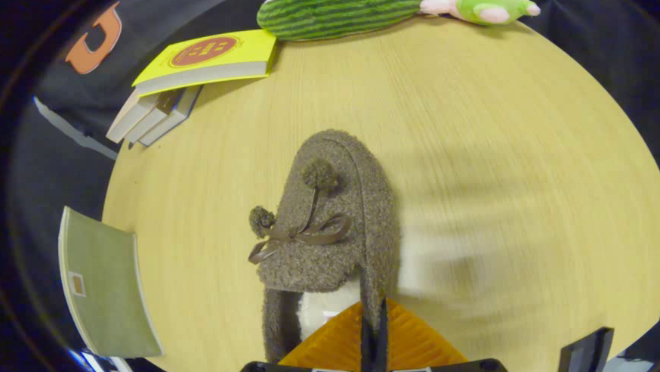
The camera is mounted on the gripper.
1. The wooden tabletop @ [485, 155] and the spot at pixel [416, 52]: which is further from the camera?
the spot at pixel [416, 52]
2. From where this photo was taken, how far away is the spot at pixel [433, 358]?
roughly 70 mm
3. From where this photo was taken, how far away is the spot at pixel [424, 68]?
roughly 271 mm
